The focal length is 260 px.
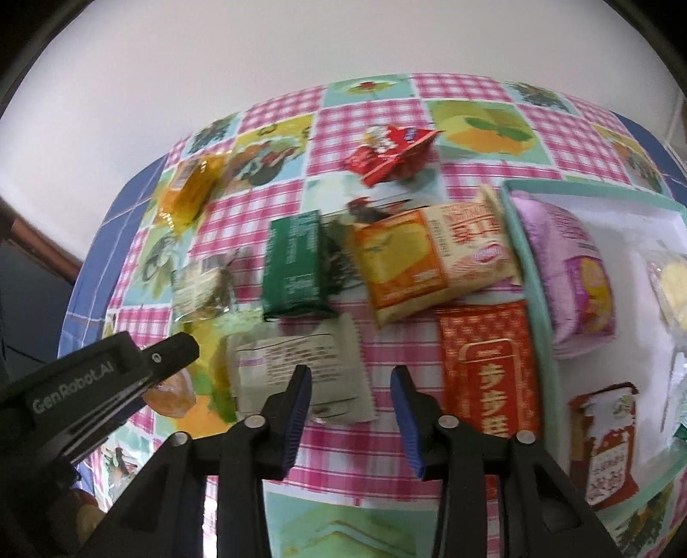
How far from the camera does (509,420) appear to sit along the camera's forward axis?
108mm

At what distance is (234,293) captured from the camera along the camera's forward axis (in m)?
0.184

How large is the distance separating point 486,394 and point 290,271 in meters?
0.131

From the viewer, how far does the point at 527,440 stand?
0.198 ft

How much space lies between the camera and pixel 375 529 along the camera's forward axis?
0.109 m

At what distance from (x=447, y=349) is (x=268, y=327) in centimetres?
11.6

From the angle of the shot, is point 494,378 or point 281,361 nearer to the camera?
point 494,378

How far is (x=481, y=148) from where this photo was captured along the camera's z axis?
0.187 meters

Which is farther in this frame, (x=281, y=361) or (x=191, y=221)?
(x=191, y=221)

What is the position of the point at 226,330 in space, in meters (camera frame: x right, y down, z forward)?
(-0.091, 0.021, 0.184)

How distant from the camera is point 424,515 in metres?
0.107

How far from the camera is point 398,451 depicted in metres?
0.127

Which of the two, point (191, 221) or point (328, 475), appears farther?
point (191, 221)

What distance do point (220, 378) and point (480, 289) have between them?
0.607 ft

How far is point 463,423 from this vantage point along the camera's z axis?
0.241 feet

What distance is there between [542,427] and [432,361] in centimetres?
7.7

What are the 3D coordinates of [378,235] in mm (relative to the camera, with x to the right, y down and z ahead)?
(17, -36, 139)

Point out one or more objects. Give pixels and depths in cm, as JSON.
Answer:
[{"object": "purple bag", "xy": [567, 275], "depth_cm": 9.9}, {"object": "tray", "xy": [525, 262], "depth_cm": 12.2}, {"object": "white packet", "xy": [326, 368], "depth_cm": 13.8}]
